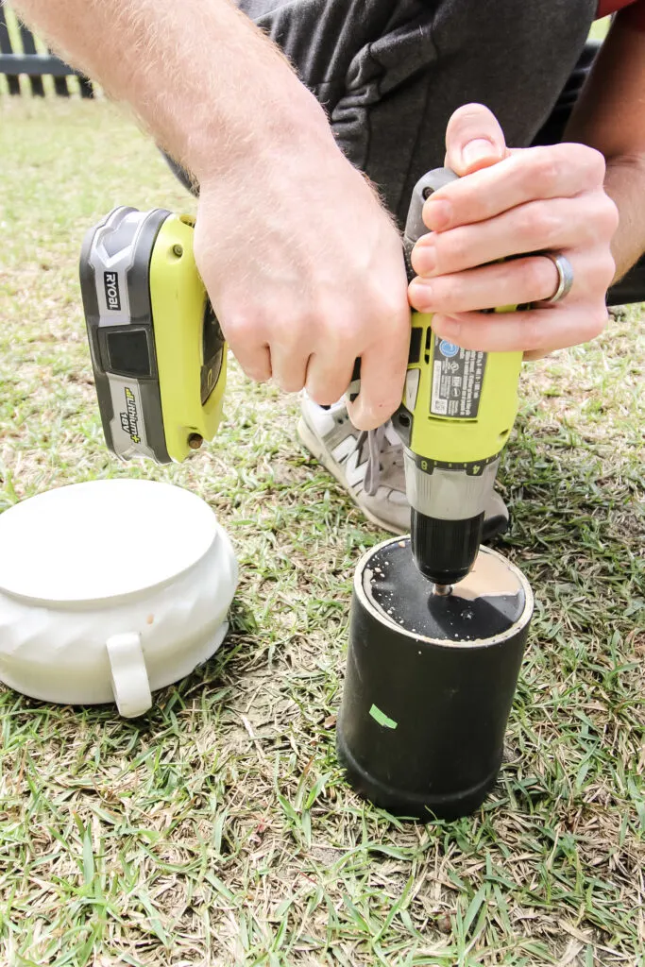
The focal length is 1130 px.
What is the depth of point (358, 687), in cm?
59.9
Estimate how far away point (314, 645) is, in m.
0.708
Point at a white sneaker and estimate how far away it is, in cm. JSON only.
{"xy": [373, 468], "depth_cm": 81.5}
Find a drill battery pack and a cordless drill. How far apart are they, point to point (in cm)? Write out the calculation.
Drill battery pack: at (151, 334), depth ≈ 57.7 cm
Cordless drill: at (189, 377), depth ≈ 58.9 cm
Offset in the image plane ≈ 2.7 cm
Depth offset = 58.9 − 57.7 = 1.2 cm
Distance = √(offset in the image plane² + depth offset²) = √(2.7² + 1.2²) = 3.0 cm
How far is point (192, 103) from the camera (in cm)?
51.4
